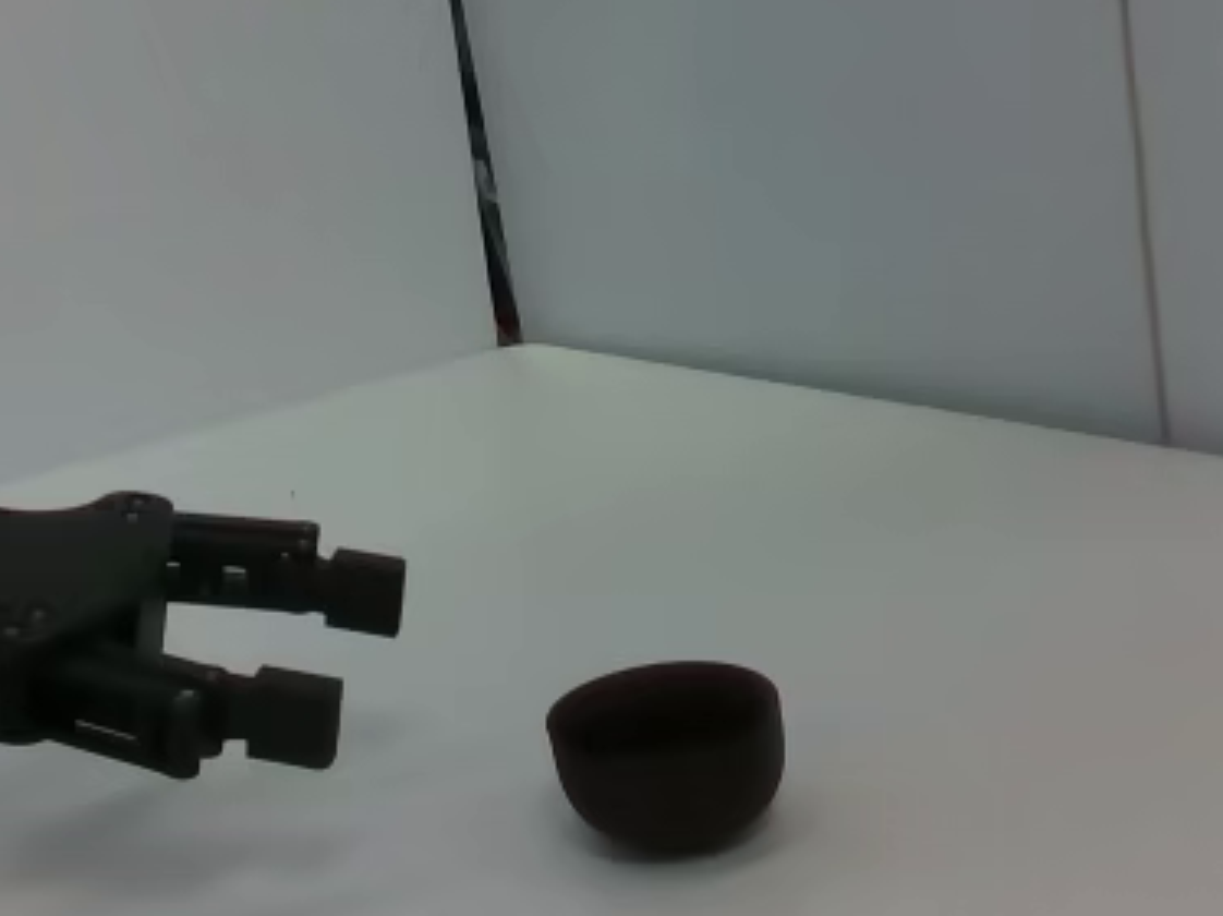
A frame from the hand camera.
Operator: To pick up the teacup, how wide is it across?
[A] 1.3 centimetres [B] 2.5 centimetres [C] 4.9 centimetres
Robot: C
